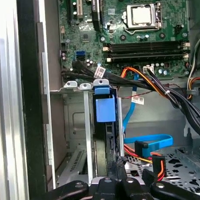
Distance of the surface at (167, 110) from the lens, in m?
0.350 meters
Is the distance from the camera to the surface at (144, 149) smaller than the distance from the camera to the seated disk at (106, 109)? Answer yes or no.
yes
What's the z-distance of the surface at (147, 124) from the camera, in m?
0.352 meters
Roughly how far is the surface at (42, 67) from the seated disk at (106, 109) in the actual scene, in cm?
8.2 centimeters
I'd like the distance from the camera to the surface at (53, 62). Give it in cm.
29.2 centimeters
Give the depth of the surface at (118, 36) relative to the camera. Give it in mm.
331 millimeters
